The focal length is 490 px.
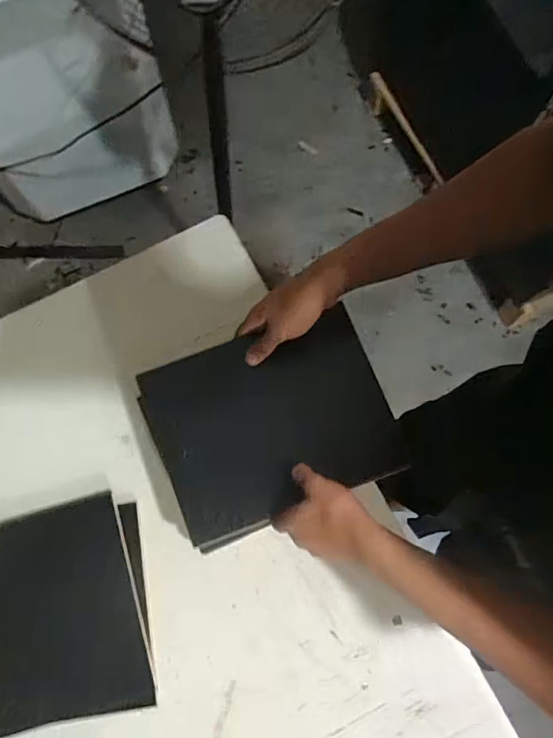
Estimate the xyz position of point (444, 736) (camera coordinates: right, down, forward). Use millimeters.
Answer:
(231, 506, 614)

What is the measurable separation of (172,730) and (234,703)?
91mm

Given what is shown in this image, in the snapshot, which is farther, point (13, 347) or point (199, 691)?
point (13, 347)

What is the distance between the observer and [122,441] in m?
0.758

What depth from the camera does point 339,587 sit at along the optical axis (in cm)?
69.0

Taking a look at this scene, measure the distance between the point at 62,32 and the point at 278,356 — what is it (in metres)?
1.009

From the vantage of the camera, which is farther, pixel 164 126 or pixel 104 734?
pixel 164 126

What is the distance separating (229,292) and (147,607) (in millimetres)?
519

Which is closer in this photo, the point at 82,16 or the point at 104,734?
the point at 104,734

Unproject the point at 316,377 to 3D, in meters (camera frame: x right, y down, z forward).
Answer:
(0.053, 0.019, 0.645)

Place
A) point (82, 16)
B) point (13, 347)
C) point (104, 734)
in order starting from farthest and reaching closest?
point (82, 16), point (13, 347), point (104, 734)

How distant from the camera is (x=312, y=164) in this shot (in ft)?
5.924

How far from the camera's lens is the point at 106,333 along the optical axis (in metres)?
0.837

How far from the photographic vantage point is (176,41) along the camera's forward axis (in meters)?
1.309

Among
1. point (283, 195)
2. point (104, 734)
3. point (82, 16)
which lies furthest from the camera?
point (283, 195)

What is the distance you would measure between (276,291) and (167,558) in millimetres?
418

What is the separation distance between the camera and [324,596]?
68.5 cm

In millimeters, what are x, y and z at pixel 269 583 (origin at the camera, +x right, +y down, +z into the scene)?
(-10, 323, 688)

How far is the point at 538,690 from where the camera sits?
366 millimetres

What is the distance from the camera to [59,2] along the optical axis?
1.094 m

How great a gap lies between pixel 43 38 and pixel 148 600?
1.219m

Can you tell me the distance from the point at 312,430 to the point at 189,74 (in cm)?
121.9

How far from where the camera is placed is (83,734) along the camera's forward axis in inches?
23.82
